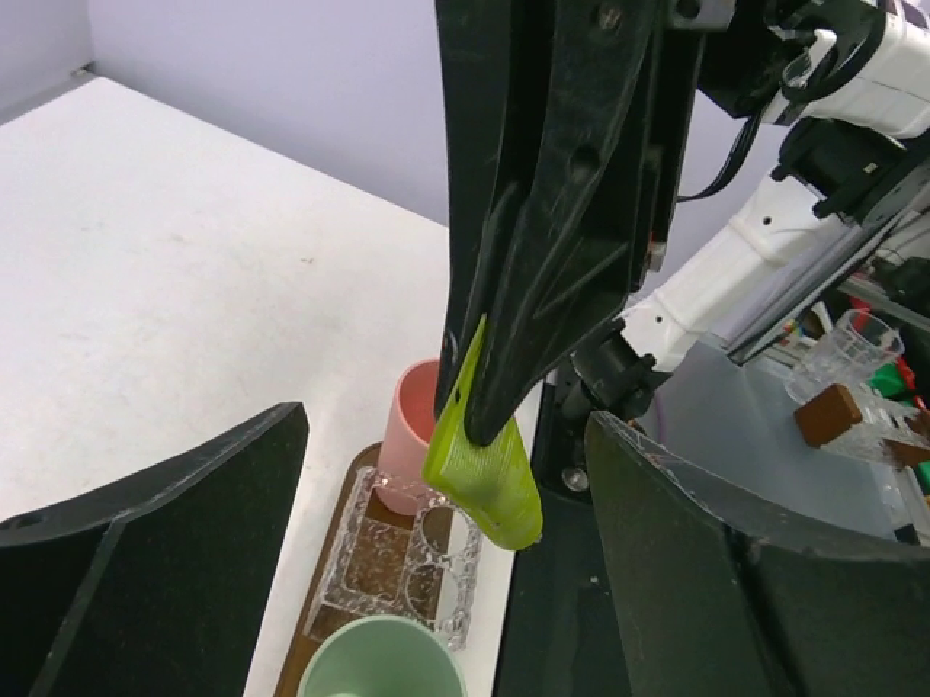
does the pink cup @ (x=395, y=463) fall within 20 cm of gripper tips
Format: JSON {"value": false}
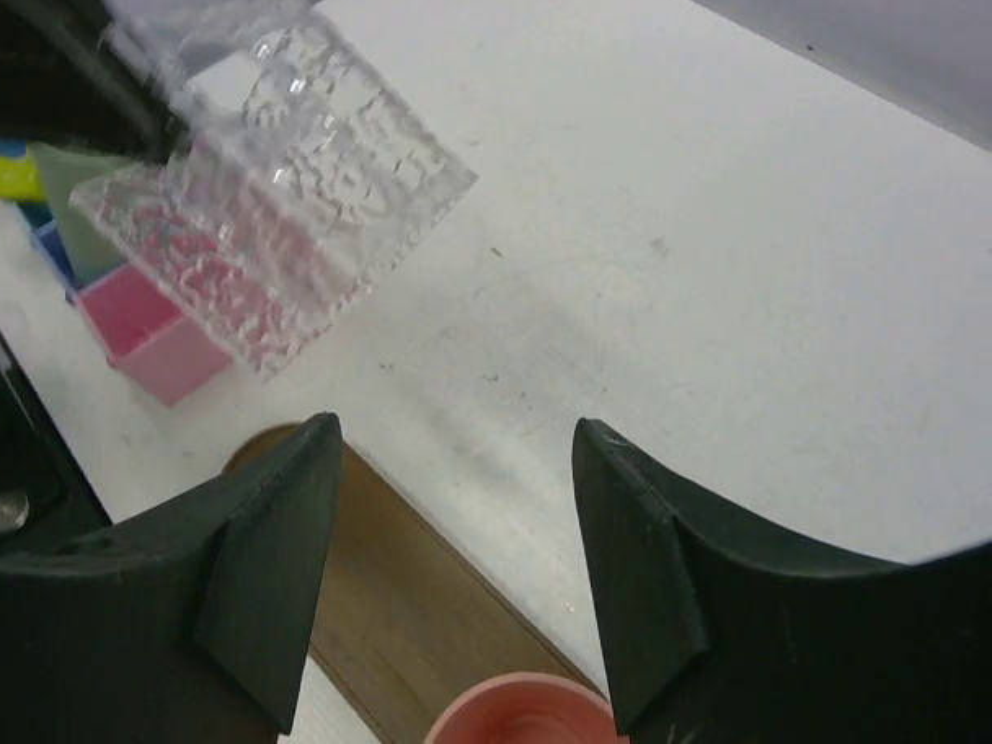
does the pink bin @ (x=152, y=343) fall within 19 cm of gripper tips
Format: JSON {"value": false}
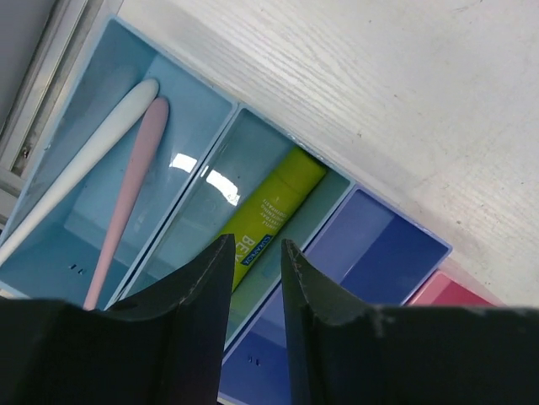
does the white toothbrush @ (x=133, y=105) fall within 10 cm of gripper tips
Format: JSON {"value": false}
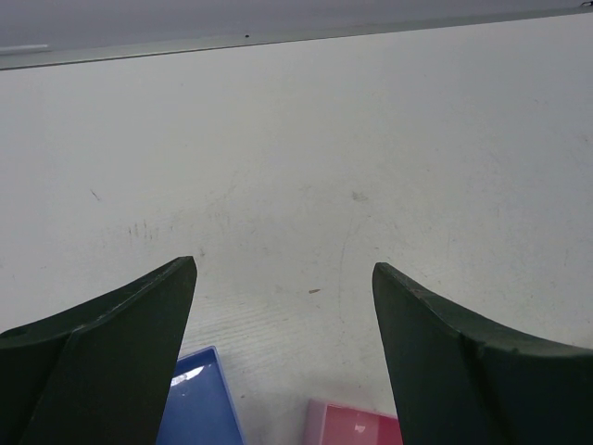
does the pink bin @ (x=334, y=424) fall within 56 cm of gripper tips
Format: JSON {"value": true}
